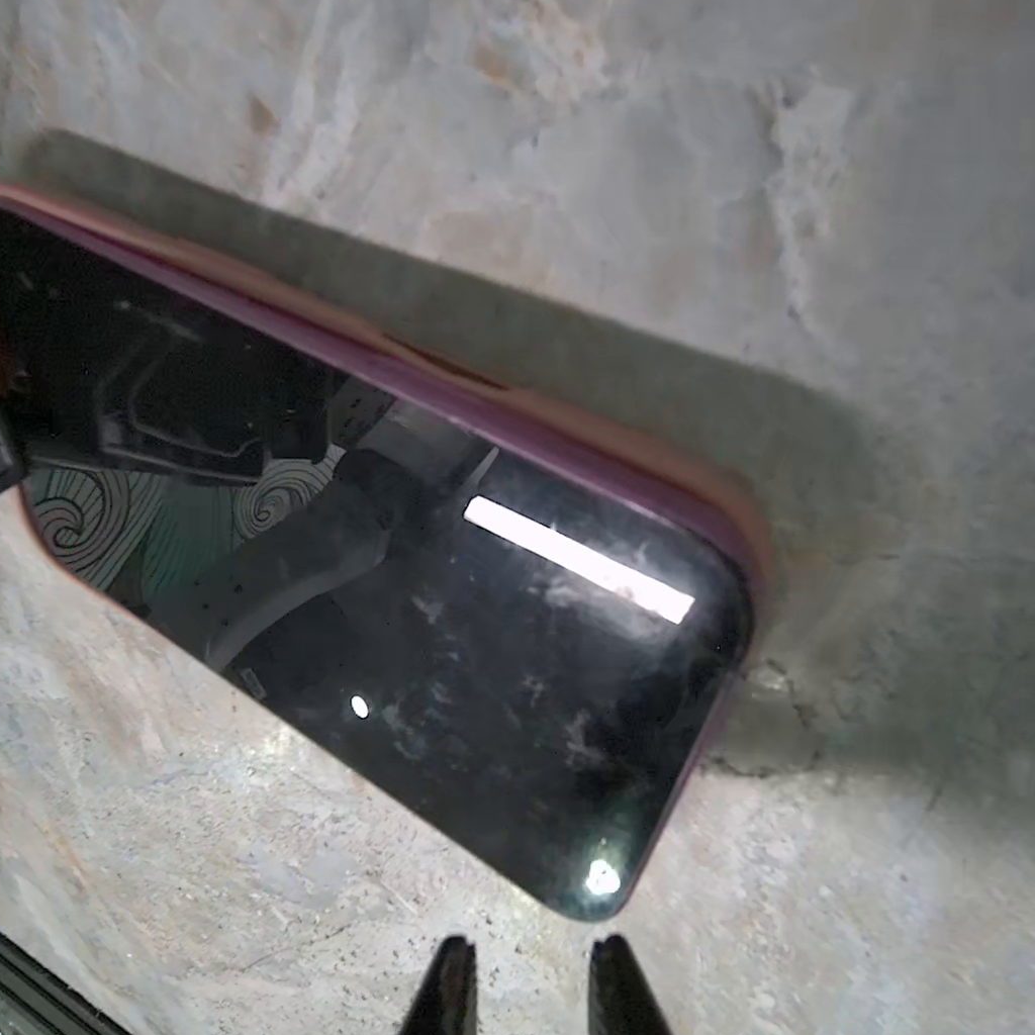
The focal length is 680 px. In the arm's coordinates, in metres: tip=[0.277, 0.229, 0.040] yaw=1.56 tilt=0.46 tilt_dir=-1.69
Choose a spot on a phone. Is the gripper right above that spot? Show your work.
Phone: pixel (457, 571)
Going straight down, the gripper lands at: (581, 856)
Offset right in the image ≈ -0.021 m
Offset up in the image ≈ 0.044 m
Image right, in the arm's axes = (cos(yaw), sin(yaw)) = (cos(1.56), sin(1.56)) = (0.011, 1.000)
Image up, in the arm's axes = (-sin(yaw), cos(yaw)) = (-1.000, 0.011)
Move = offset right · image right + offset up · image up = -0.021 · (0.011, 1.000) + 0.044 · (-1.000, 0.011) = (-0.044, -0.021) m
New position = tip + move = (0.277, 0.229) + (-0.044, -0.021) = (0.233, 0.208) m
Distance to move = √((-0.044)² + (-0.021)²) = 0.049 m
Lined up (within 0.02 m)? 0.049 ≥ 0.02, so no
